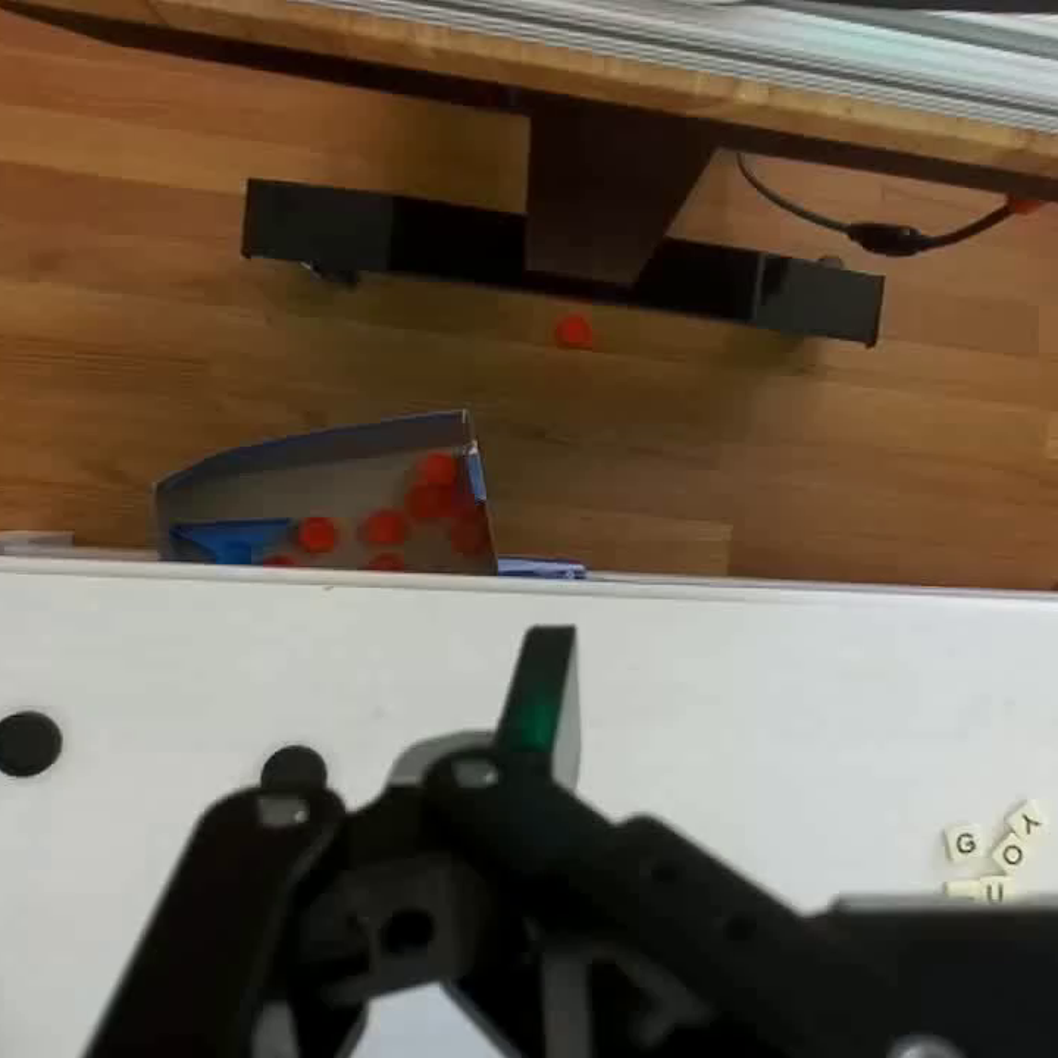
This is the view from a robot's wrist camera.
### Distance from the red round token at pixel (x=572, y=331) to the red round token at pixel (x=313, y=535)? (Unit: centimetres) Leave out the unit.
40.1

